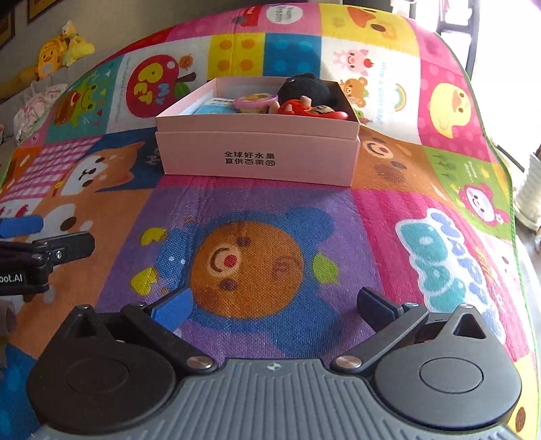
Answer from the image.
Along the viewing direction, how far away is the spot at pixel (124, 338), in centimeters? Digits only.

7.9

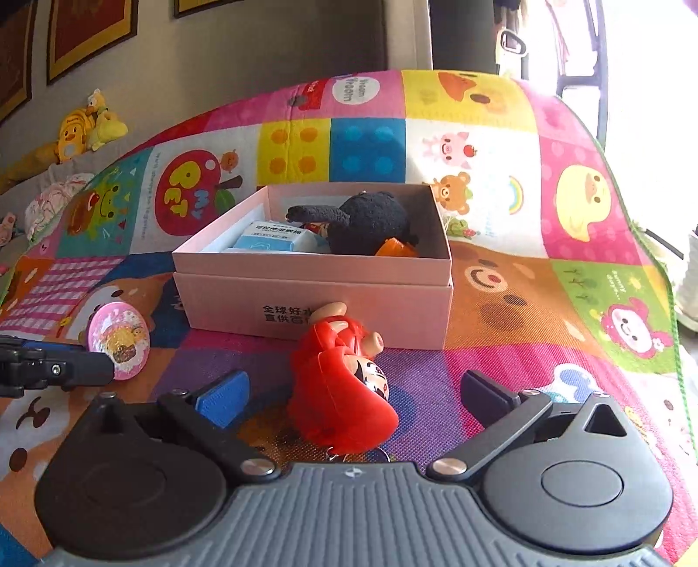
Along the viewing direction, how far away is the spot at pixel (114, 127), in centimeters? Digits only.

92.4

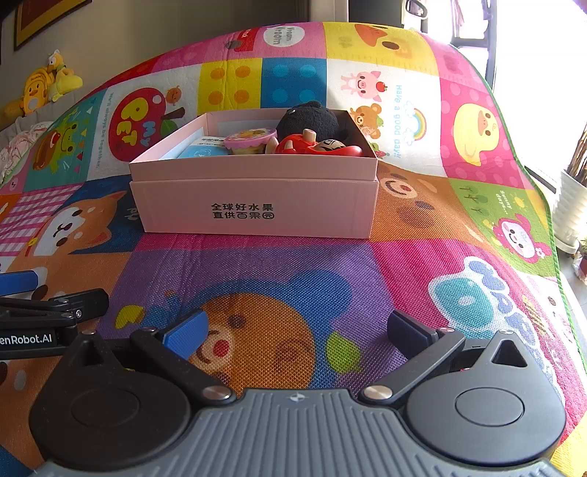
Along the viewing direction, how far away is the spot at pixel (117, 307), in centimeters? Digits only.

15.5

